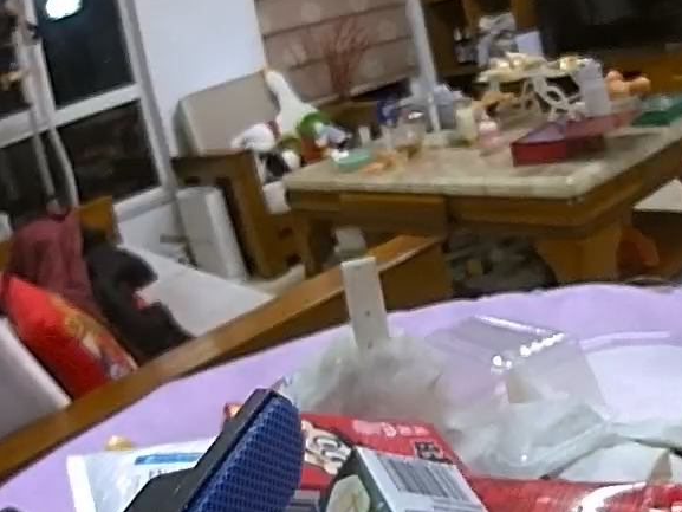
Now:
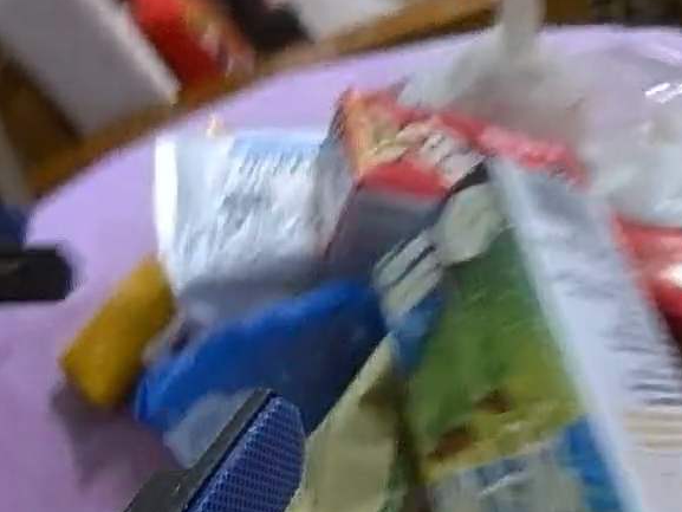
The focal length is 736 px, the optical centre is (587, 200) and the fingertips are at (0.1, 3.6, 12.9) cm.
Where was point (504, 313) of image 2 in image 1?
out of view
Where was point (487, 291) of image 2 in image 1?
out of view
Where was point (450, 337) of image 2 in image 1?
out of view
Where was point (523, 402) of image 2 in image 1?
out of view
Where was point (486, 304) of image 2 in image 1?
out of view
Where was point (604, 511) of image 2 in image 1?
out of view
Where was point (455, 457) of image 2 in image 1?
out of view
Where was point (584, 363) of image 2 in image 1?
out of view
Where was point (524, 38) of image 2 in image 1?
[375, 331]
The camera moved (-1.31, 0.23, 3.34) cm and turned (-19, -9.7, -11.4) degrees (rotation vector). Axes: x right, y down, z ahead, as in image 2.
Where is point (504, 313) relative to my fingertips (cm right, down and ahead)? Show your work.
In image 1: out of view, so can't triangulate
Estimated depth ≈ 14.0 cm
Right of the camera = (x - centre x) · depth / focal length = (504 - 587) · 14.0 / 736 = -1.6 cm
Down from the camera = (y - centre y) · depth / focal length = (313 - 200) · 14.0 / 736 = 2.1 cm
From the fingertips = (right, down, depth) - fingertips = (-1.6, 2.1, 14.0) - (0.1, 3.6, 12.9) = (-1.7, -1.5, 1.1) cm
Is that point where the fingertips would close? maybe
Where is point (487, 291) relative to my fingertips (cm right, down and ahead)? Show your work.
In image 1: out of view, so can't triangulate
Estimated depth ≈ 14.4 cm
Right of the camera = (x - centre x) · depth / focal length = (487 - 587) · 14.4 / 736 = -2.0 cm
Down from the camera = (y - centre y) · depth / focal length = (291 - 200) · 14.4 / 736 = 1.8 cm
From the fingertips = (right, down, depth) - fingertips = (-2.0, 1.8, 14.4) - (0.1, 3.6, 12.9) = (-2.1, -1.8, 1.5) cm
Is that point where the fingertips would close? no
